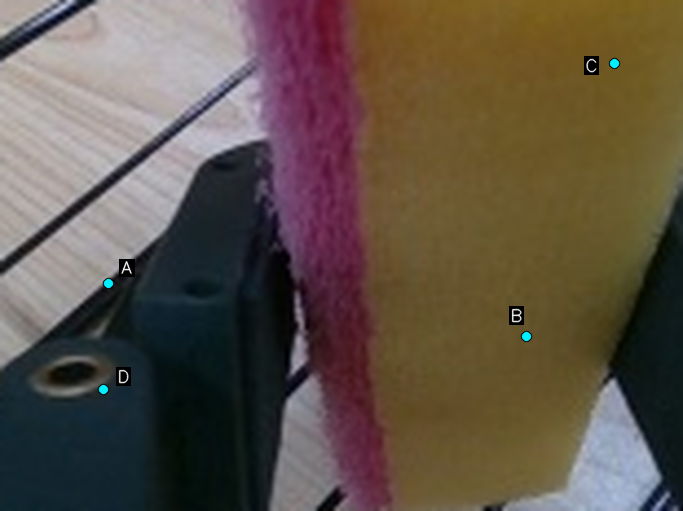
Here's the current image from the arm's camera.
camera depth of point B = 8 centimeters
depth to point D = 7 centimeters
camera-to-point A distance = 20 centimeters
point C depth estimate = 5 centimeters
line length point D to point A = 14 centimeters
